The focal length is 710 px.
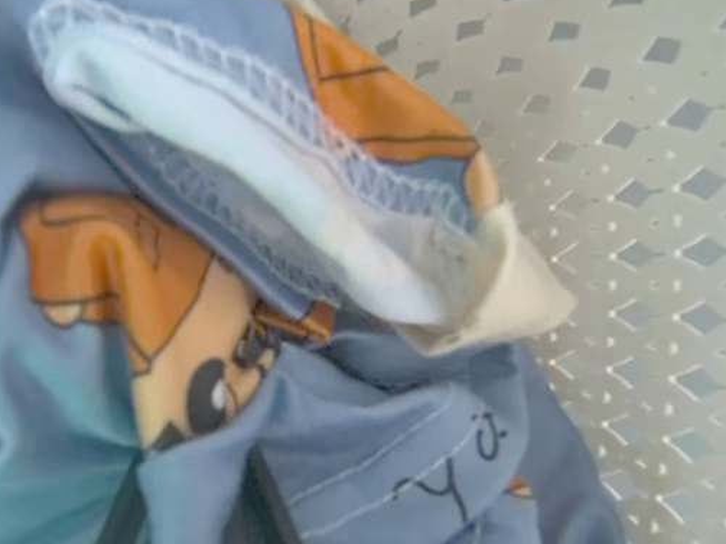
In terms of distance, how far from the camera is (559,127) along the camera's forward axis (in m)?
0.138

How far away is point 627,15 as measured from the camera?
4.53 inches

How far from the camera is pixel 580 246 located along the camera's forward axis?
0.149 m

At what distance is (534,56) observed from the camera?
130 millimetres

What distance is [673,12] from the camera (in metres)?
0.111

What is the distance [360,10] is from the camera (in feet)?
0.418

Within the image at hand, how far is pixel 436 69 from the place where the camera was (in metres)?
0.141
